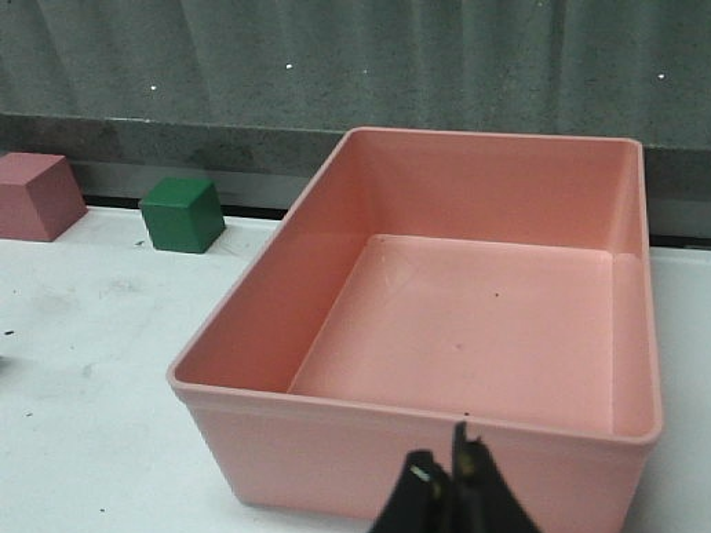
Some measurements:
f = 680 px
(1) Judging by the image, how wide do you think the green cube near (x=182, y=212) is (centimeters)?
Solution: about 6.5 cm
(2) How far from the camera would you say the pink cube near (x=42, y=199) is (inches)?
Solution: about 24.7 in
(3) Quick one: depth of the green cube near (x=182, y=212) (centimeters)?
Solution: about 59.3 cm
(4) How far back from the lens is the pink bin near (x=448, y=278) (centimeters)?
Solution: about 56.8 cm
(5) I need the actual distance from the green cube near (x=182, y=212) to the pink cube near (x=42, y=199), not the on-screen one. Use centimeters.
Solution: about 14.5 cm
